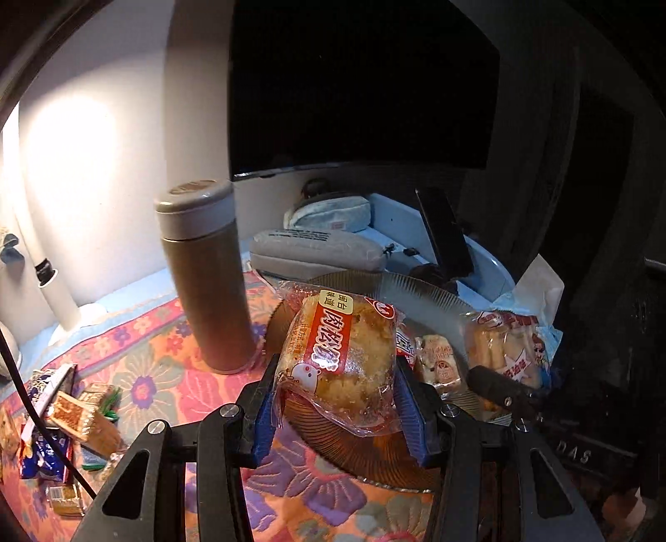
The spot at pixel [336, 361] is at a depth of 9.4 centimeters.
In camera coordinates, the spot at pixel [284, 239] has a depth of 37.4 centimeters.
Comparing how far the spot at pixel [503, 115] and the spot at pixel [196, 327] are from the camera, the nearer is the spot at pixel [196, 327].
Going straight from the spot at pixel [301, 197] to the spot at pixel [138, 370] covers 46.2 centimeters.
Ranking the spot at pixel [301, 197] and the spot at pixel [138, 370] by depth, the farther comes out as the spot at pixel [301, 197].
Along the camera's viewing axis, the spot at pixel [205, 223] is 16.5 centimeters out.
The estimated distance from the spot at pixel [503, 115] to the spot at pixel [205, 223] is 142.9 centimeters.
